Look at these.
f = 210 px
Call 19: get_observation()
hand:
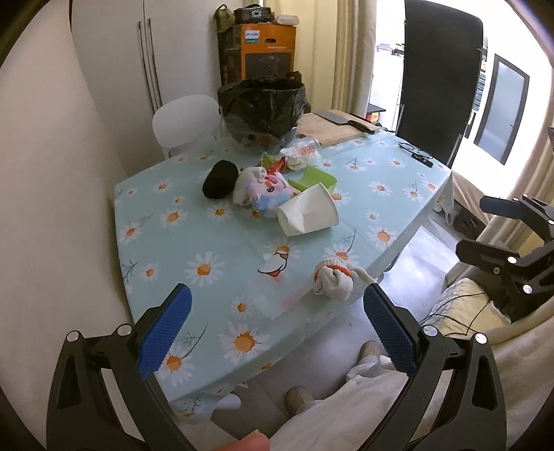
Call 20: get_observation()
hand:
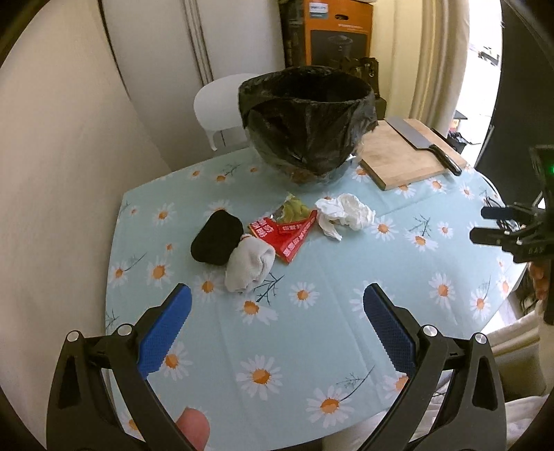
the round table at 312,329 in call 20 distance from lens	257 mm.
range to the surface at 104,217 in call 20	404 mm.
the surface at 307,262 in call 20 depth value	317 mm.
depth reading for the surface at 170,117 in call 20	1119 mm.
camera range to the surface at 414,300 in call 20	257 mm.
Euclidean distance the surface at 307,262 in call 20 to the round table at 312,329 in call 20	101 mm.
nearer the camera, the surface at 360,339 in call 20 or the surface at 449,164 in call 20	The surface at 360,339 in call 20.
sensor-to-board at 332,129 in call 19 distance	677 mm.
